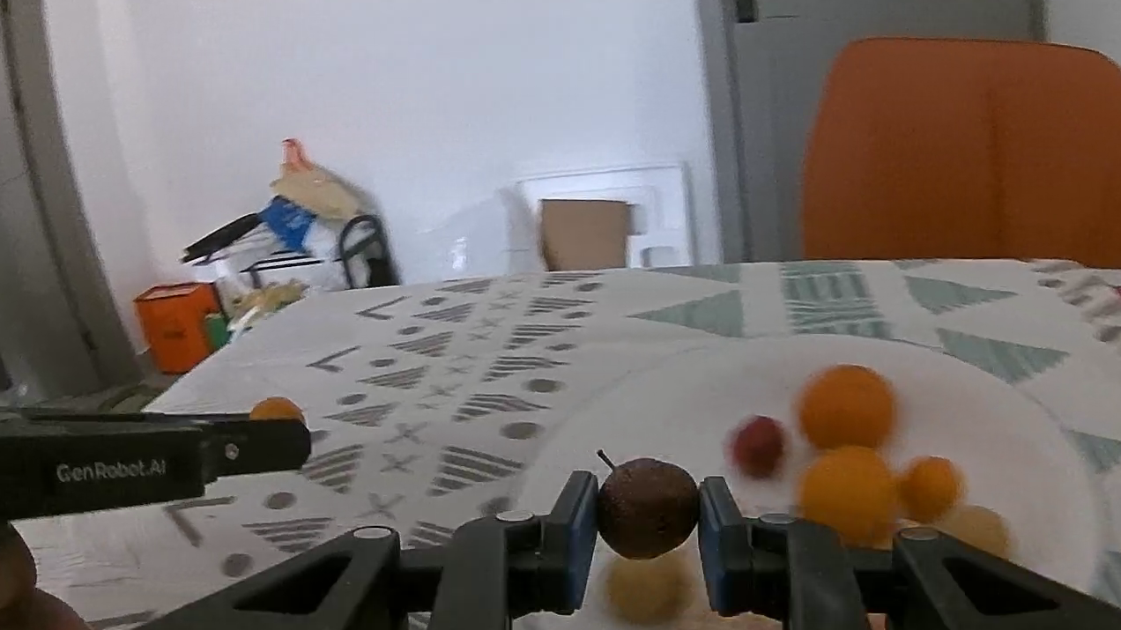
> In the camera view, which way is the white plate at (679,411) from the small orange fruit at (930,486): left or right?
left
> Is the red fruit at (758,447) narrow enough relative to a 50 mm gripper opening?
yes
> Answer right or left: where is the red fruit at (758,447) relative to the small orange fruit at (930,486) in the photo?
left
